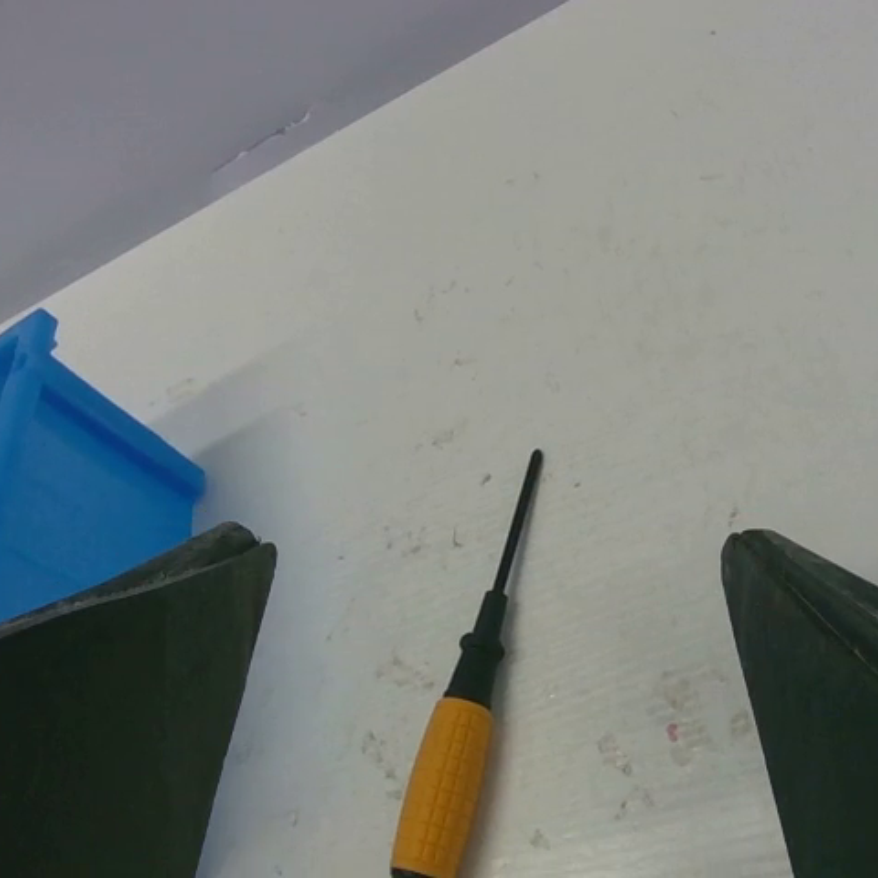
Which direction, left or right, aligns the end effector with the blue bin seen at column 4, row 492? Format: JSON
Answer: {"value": "left"}
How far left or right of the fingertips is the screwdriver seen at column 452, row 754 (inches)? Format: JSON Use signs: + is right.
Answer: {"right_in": -0.6}
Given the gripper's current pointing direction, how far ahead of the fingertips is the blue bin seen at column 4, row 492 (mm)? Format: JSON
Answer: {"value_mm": 90}
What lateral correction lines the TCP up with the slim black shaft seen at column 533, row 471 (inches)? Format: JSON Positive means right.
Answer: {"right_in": 0.5}
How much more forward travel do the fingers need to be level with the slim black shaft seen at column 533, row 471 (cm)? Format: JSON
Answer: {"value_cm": 11.1}
